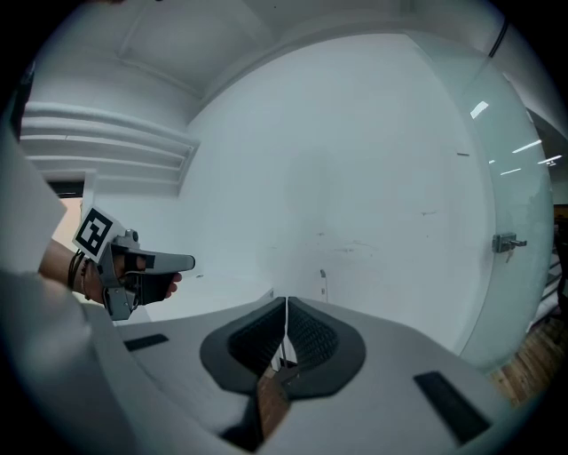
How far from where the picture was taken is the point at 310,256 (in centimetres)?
66.8

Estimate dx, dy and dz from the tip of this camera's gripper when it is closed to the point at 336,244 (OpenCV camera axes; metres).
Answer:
(0.251, 0.025, 0.499)

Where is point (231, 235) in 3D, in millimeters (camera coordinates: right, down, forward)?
(-381, 48, 911)

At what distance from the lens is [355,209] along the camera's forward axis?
557mm

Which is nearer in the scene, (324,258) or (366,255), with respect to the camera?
(366,255)

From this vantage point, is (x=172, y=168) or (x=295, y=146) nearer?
(x=295, y=146)

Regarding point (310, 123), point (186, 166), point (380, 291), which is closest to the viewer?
point (380, 291)

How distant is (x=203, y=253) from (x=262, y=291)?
72.2cm

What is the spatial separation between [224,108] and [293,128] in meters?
0.817

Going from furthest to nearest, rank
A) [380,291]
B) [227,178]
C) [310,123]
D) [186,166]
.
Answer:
1. [186,166]
2. [227,178]
3. [310,123]
4. [380,291]

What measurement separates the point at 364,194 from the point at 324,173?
8.22 inches

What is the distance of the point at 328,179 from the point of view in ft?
1.965

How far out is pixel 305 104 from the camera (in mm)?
602

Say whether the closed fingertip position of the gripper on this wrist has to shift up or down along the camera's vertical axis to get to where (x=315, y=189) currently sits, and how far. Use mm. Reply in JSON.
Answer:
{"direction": "up", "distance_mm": 241}

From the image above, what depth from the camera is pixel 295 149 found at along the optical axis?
0.655 m

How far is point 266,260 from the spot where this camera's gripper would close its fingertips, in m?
0.705

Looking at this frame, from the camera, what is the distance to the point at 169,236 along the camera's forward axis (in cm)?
126.4

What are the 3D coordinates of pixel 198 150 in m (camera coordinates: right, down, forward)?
(-0.852, -0.765, 1.078)

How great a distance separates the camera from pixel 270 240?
0.766m

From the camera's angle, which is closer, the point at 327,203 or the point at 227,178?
the point at 327,203

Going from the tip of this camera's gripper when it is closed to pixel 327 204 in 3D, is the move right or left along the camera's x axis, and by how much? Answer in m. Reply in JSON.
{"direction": "right", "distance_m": 0.206}

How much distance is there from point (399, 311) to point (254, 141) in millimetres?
1268

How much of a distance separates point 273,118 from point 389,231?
2.930ft

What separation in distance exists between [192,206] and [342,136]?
134.8cm

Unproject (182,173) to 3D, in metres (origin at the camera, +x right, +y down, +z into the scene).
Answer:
(-1.165, -0.620, 1.245)

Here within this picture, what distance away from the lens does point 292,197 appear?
2.255 feet

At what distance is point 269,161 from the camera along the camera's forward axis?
73.2cm
